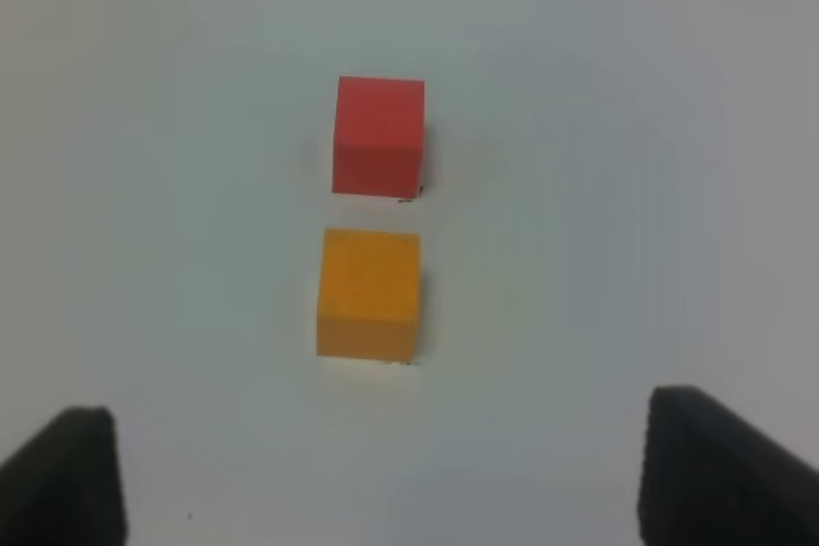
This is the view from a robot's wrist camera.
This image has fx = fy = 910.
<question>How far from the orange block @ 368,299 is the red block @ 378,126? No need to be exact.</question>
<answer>Going straight from the red block @ 378,126 to the orange block @ 368,299 covers 9 centimeters.</answer>
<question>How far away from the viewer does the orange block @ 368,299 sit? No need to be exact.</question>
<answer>Relative to the camera, the orange block @ 368,299 sits at a depth of 36 centimeters.</answer>
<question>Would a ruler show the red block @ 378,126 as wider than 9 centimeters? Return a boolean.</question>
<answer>False</answer>
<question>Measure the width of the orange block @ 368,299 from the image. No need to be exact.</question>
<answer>Measured across, the orange block @ 368,299 comes to 4 centimeters.</answer>
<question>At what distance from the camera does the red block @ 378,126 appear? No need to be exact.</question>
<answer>Seen from the camera, the red block @ 378,126 lies at a depth of 41 centimeters.</answer>
